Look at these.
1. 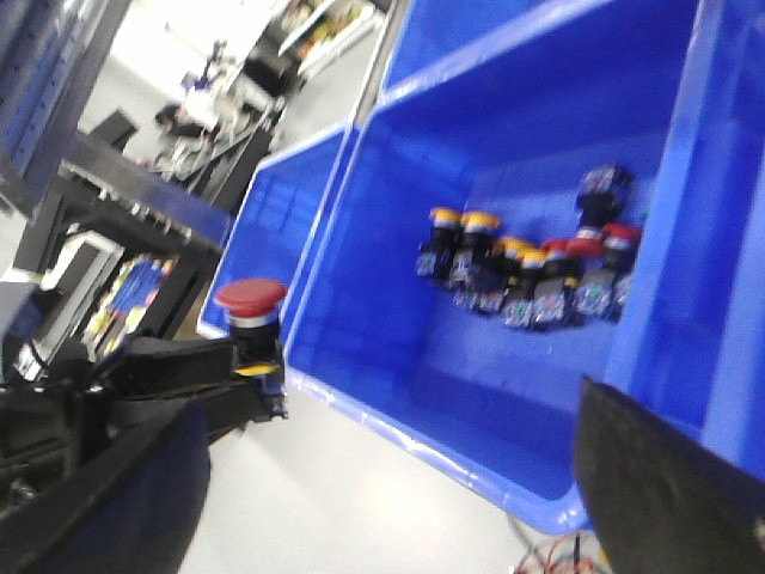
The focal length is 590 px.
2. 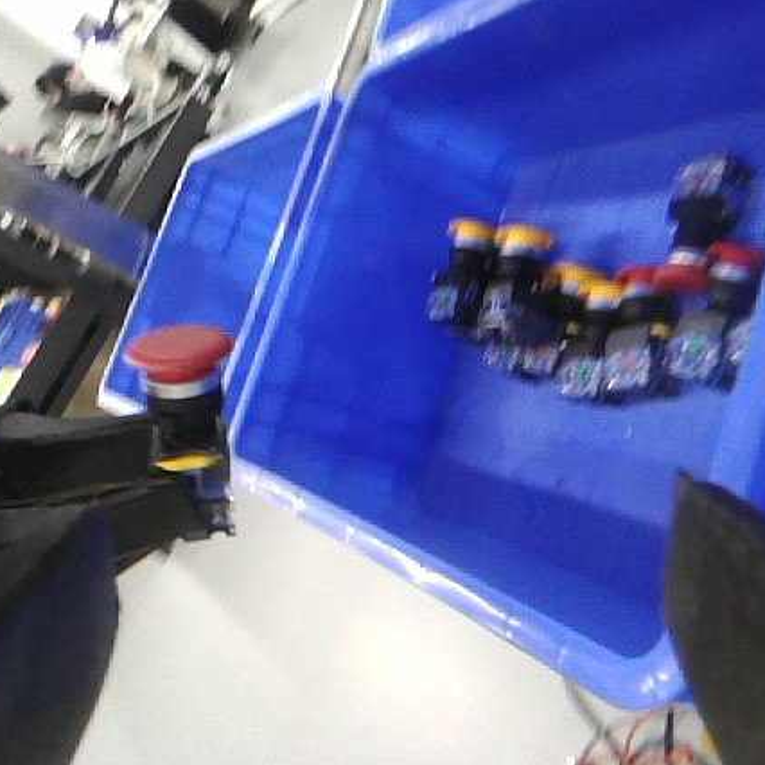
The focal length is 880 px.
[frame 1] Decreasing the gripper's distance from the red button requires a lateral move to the left.
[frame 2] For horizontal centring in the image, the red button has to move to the right.
